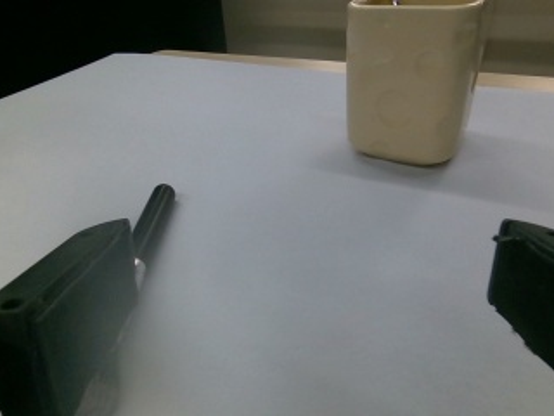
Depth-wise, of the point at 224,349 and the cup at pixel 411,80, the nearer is the point at 224,349.
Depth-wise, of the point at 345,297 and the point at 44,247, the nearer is the point at 345,297.
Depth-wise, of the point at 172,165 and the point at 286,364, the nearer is the point at 286,364.
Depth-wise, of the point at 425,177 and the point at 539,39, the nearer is the point at 425,177.
